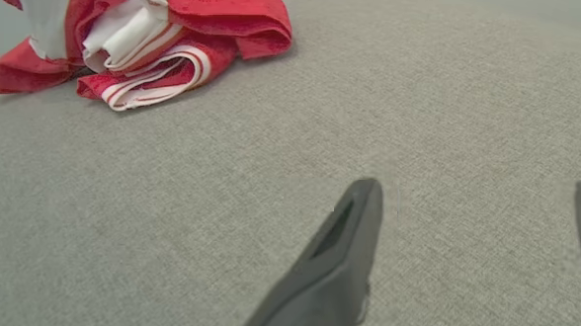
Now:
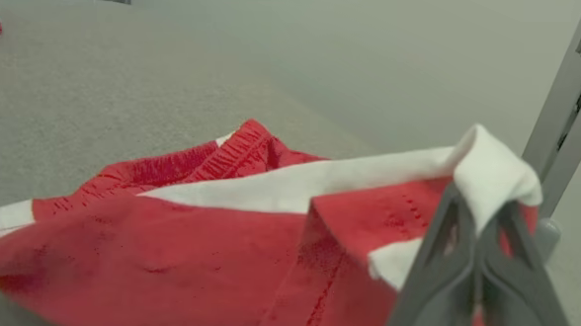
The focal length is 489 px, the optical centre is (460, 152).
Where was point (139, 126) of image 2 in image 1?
[442, 66]
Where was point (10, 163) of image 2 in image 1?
[358, 116]
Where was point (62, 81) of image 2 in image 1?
[353, 44]
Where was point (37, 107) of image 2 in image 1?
[348, 68]
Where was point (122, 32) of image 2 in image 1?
out of view
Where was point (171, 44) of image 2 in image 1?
out of view
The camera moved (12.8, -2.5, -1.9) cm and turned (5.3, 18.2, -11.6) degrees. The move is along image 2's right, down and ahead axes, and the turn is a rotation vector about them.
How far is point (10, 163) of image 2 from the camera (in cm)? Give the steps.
Same point in image 1: (358, 116)
Lens distortion: too large to triangulate
Estimated depth ~ 29.8 cm
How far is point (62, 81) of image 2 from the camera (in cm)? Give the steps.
Same point in image 1: (353, 44)
Lens distortion: too large to triangulate
Estimated depth ~ 38.8 cm
